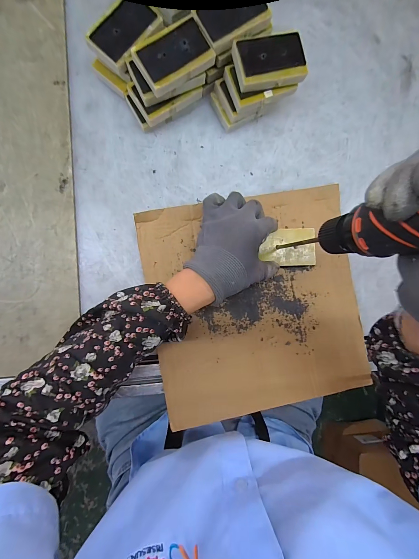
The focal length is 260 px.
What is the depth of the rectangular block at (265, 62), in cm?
30.2
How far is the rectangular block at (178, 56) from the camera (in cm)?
29.0
